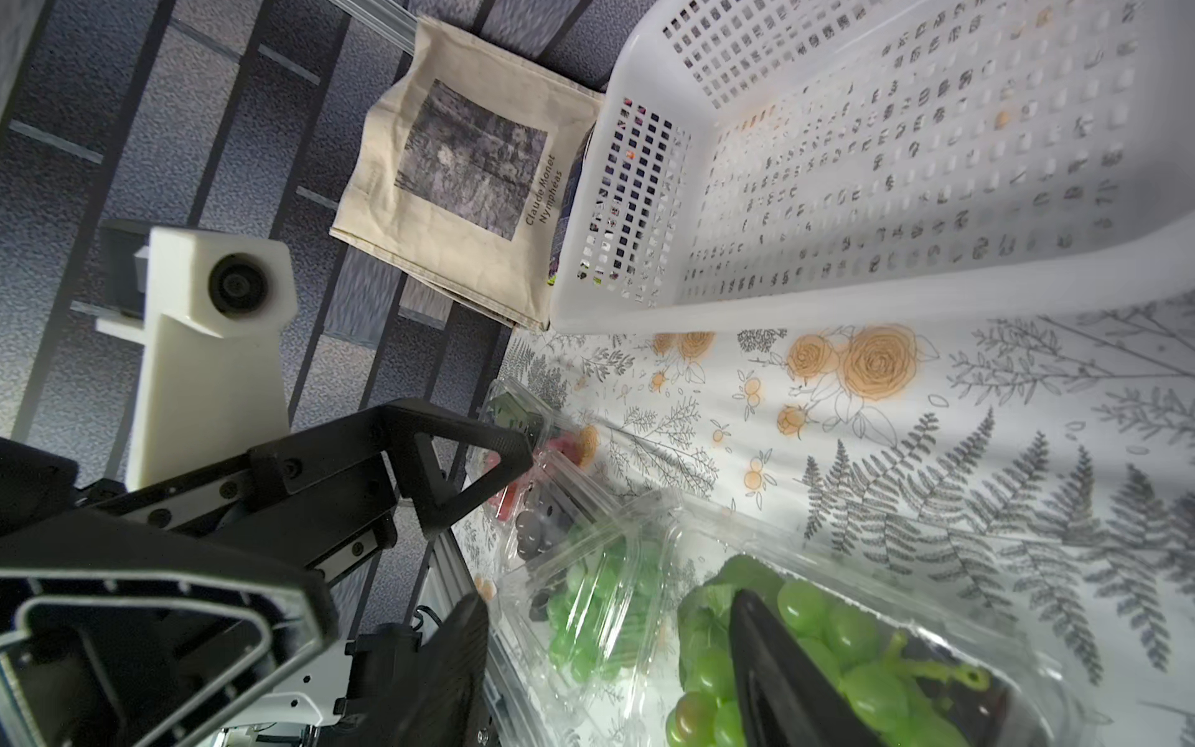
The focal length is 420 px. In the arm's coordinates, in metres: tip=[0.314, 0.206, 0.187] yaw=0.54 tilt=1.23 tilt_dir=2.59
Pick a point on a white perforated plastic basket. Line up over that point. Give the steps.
White perforated plastic basket: pixel (844, 159)
Spot straight below the gripper: (853, 625)
Error right in the picture ≈ 0.043 m (as if seen from straight overhead; perspective puts the point's pixel left of the landing spot)
Error up in the picture ≈ 0.251 m
Picture right, in the arm's axes = (cos(yaw), sin(yaw)) = (cos(0.54), sin(0.54)) = (0.858, 0.514)
Picture up, in the arm's axes = (-sin(yaw), cos(yaw)) = (-0.514, 0.858)
Move = error right × picture right + error up × picture up = 0.043 × (0.858, 0.514) + 0.251 × (-0.514, 0.858) = (-0.092, 0.237) m
New position = tip + move = (0.314, 0.206) + (-0.092, 0.237) = (0.222, 0.443) m
Distance to move = √((-0.092)² + 0.237²) = 0.254 m
Lined up already (within 0.02 m)? 0.254 ≥ 0.02, so no
